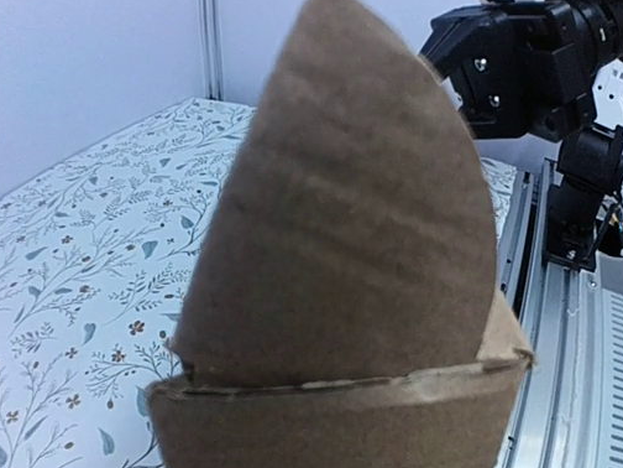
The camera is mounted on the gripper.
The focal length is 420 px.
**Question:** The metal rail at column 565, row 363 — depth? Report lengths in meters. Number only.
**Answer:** 0.319

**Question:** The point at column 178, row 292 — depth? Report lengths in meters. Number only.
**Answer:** 0.403

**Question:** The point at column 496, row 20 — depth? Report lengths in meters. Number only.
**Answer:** 0.168

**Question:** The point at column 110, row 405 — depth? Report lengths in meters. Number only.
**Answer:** 0.296

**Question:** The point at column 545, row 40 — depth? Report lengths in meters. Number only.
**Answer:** 0.159

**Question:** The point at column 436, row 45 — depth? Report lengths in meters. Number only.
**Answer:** 0.192

